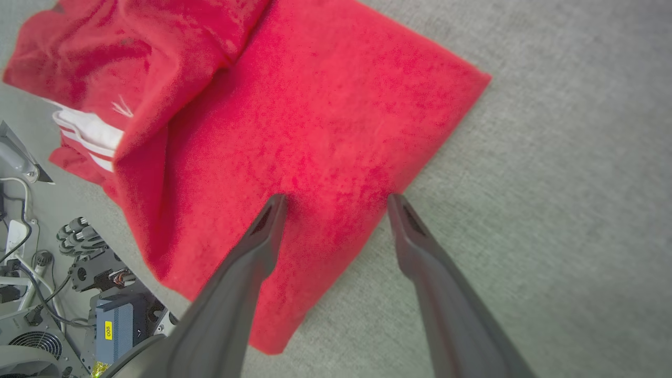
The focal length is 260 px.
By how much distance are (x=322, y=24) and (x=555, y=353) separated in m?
0.189

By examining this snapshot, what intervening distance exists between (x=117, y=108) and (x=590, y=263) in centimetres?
25.6

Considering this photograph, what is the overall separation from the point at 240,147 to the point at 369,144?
73 millimetres

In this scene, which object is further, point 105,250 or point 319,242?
point 105,250

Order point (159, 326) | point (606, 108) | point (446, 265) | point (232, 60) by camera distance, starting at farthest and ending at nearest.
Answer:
1. point (159, 326)
2. point (232, 60)
3. point (606, 108)
4. point (446, 265)

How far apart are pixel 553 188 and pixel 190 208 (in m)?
0.185

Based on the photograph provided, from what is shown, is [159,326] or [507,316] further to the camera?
[159,326]

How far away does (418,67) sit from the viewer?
119 mm

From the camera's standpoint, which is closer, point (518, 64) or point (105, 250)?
point (518, 64)

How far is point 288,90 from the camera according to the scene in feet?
0.449

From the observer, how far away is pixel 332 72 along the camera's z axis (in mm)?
130

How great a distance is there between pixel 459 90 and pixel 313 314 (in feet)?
0.440

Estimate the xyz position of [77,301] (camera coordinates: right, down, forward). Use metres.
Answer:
(-0.651, 0.299, 0.622)

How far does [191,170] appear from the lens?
0.152m

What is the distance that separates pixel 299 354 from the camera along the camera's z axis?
14.4 cm

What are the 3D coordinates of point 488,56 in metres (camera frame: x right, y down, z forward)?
(0.070, -0.058, 0.114)

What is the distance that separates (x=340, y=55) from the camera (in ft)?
0.421

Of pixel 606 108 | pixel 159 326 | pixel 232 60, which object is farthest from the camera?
pixel 159 326

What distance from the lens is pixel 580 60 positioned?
0.106 meters

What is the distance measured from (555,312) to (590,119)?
3.33 inches

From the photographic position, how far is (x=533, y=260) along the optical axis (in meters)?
0.109

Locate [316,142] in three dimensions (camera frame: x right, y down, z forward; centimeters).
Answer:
(-0.9, -2.2, 13.2)

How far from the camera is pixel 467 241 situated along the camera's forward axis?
0.116 meters
